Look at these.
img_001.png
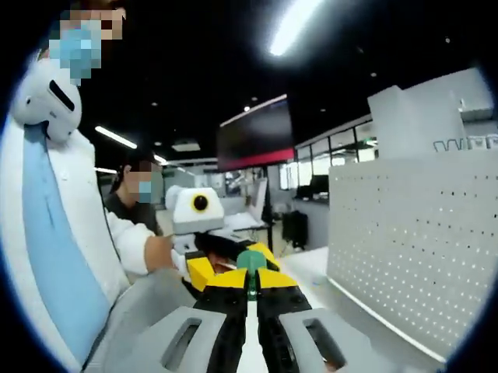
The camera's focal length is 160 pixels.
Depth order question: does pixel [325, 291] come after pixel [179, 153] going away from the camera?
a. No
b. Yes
a
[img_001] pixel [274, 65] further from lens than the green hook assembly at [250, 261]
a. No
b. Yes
b
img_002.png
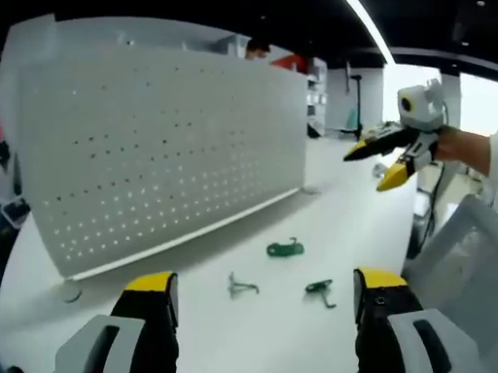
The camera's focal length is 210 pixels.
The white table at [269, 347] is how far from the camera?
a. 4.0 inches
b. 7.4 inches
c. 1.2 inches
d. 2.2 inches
b
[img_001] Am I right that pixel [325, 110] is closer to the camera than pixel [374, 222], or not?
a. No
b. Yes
a
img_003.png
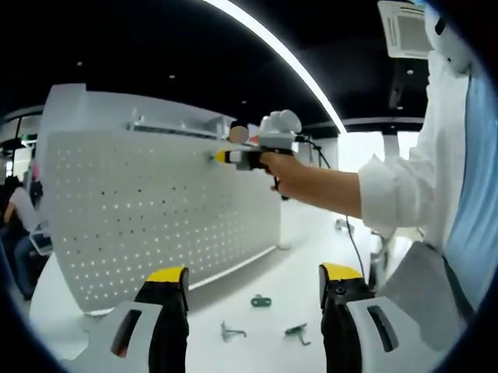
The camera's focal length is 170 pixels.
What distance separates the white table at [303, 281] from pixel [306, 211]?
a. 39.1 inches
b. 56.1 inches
a
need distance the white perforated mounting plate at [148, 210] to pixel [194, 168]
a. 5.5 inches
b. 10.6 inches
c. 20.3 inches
a
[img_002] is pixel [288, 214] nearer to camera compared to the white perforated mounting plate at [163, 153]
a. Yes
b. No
b
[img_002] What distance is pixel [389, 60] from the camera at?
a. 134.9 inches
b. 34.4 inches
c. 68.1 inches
a
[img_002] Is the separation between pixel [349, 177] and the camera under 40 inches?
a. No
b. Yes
b
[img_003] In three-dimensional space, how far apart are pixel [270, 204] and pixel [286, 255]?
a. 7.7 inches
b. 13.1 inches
a
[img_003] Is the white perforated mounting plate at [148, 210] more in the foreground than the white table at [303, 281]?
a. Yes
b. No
a
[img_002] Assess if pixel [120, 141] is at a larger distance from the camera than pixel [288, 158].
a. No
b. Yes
a
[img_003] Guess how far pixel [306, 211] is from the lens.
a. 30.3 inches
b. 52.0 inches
b
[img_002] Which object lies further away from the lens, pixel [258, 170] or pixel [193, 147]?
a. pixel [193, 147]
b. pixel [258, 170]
b
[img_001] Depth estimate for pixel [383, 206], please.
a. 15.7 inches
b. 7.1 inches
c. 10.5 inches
c
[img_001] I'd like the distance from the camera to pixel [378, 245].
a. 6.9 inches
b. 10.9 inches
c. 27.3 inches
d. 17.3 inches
b
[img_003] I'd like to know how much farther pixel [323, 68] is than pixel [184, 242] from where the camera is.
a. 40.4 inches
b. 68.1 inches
b
